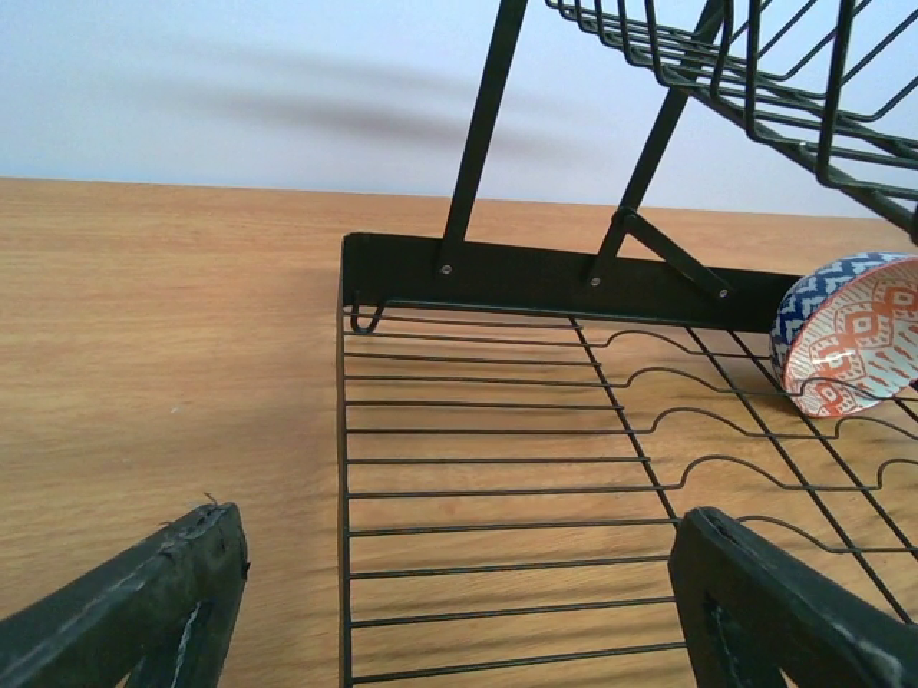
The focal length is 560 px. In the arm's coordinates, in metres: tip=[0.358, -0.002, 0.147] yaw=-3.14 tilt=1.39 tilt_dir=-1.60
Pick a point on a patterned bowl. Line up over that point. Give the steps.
Patterned bowl: at (846, 323)
Where the gripper would land: below the picture
Offset right in the picture ≈ 0.258 m
Offset up in the picture ≈ 0.235 m
Picture right, in the arm's axes = (cos(yaw), sin(yaw)) = (cos(-3.14), sin(-3.14)) = (-1.000, -0.002)
Picture up, in the arm's axes = (-sin(yaw), cos(yaw)) = (0.002, -1.000)
Move = offset right × picture right + offset up × picture up = 0.258 × (-1.000, -0.002) + 0.235 × (0.002, -1.000) = (-0.258, -0.236) m
New position = tip + move = (0.358, -0.002) + (-0.258, -0.236) = (0.100, -0.238) m
Distance to move = √((-0.258)² + (-0.236)²) = 0.350 m
Lined up before the move (within 0.02 m)? 0.350 ≥ 0.02, so no
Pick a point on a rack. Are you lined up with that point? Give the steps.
Rack: at (562, 387)
Where the gripper would land: below the picture
Offset right in the picture ≈ 0.089 m
Offset up in the picture ≈ 0.206 m
Picture right, in the arm's axes = (cos(yaw), sin(yaw)) = (cos(-3.14), sin(-3.14)) = (-1.000, -0.002)
Picture up, in the arm's axes = (-sin(yaw), cos(yaw)) = (0.002, -1.000)
Move = offset right × picture right + offset up × picture up = 0.089 × (-1.000, -0.002) + 0.206 × (0.002, -1.000) = (-0.089, -0.206) m
New position = tip + move = (0.358, -0.002) + (-0.089, -0.206) = (0.269, -0.208) m
Distance to move = √((-0.089)² + (-0.206)²) = 0.224 m
Lined up (within 0.02 m)? 0.224 ≥ 0.02, so no
